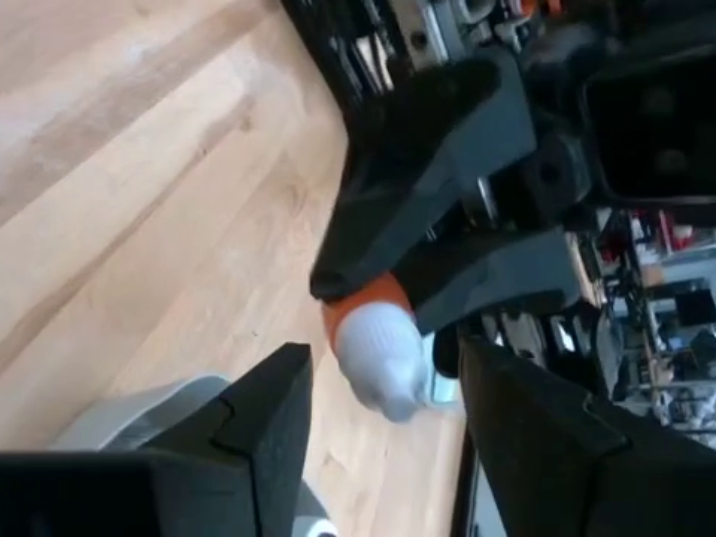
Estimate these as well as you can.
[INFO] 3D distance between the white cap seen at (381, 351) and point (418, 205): 1.6 inches
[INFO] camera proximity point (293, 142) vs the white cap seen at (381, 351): the white cap seen at (381, 351)
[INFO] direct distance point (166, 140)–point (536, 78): 9.7 inches
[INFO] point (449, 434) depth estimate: 24.0 inches
